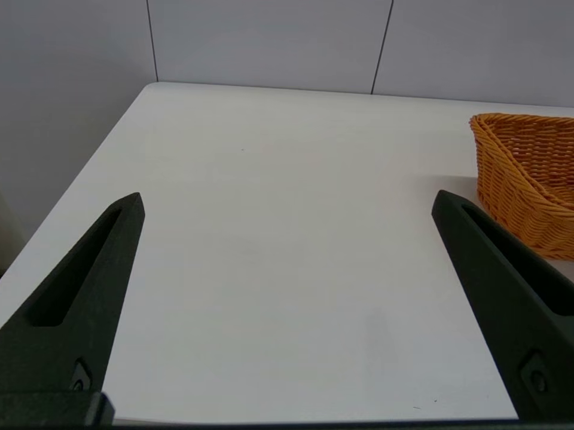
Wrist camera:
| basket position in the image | (523, 196) |
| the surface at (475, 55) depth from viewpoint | 0.693 meters |
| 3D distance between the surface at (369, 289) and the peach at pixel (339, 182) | not in view |
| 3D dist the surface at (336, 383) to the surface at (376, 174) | 0.309 meters |
